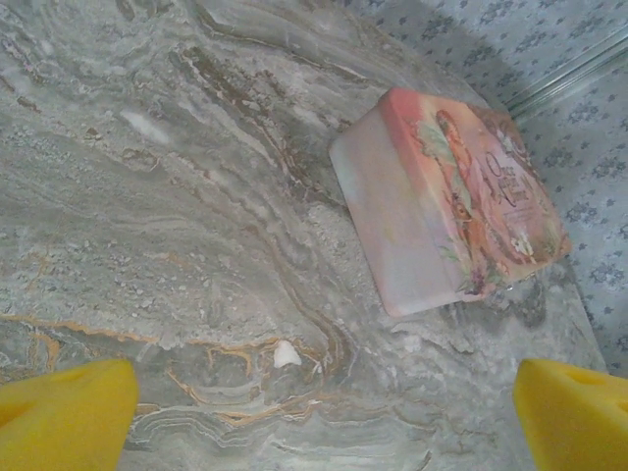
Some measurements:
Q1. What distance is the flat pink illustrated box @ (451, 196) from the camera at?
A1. 29.8 centimeters

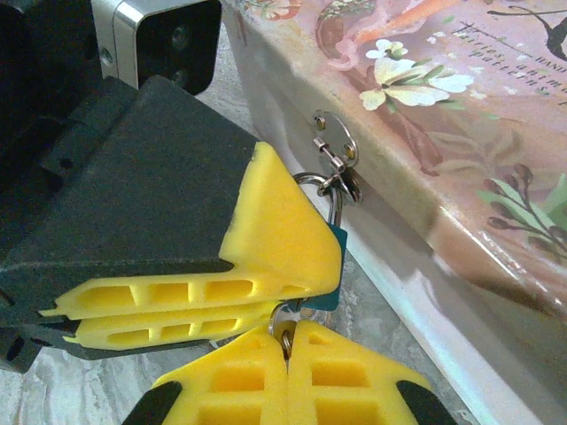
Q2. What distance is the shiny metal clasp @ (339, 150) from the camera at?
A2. 10.6 centimeters

